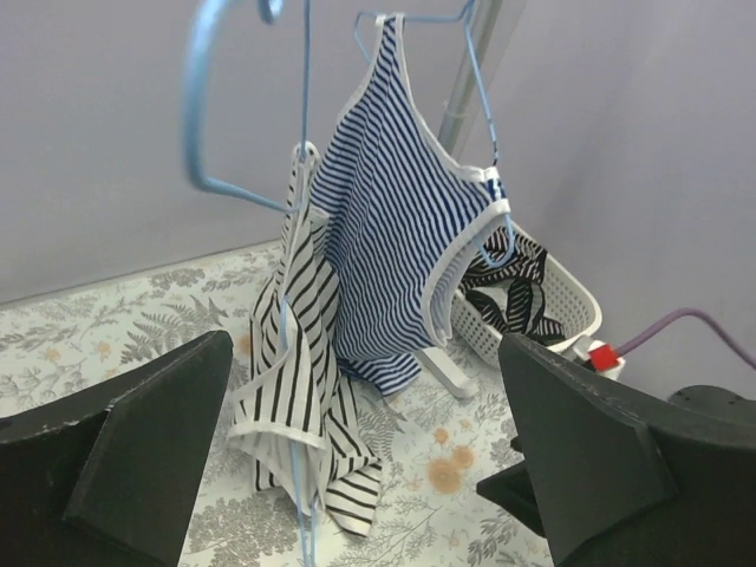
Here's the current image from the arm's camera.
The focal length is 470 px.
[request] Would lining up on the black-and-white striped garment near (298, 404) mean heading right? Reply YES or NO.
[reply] NO
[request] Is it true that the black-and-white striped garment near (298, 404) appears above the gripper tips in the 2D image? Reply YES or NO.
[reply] NO
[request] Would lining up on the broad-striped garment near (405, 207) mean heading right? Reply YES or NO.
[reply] YES
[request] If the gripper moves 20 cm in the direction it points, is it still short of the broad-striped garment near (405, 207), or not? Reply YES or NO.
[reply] YES
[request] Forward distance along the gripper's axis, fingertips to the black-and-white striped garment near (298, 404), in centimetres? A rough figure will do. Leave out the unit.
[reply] 11
